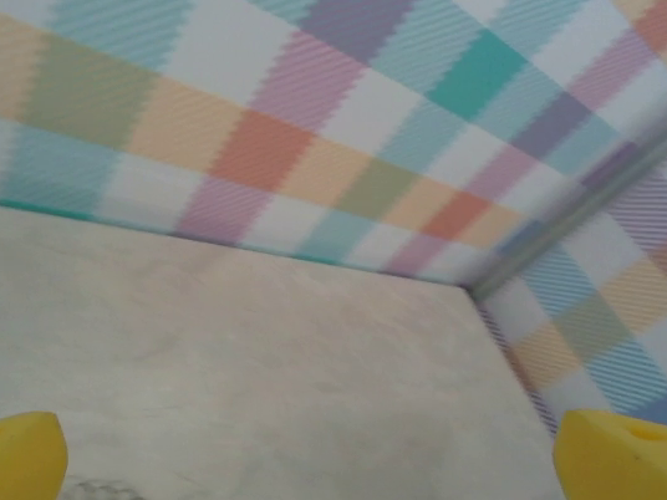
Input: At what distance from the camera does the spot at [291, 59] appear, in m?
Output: Approximately 0.440m.
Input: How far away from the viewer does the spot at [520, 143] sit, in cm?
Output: Approximately 65.9cm.
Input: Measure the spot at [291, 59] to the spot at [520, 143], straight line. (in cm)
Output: Approximately 36.1cm.
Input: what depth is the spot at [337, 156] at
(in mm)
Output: Approximately 555mm.
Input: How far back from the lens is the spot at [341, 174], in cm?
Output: Approximately 58.1cm.
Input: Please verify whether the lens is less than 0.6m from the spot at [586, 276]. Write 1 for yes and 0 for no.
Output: 0
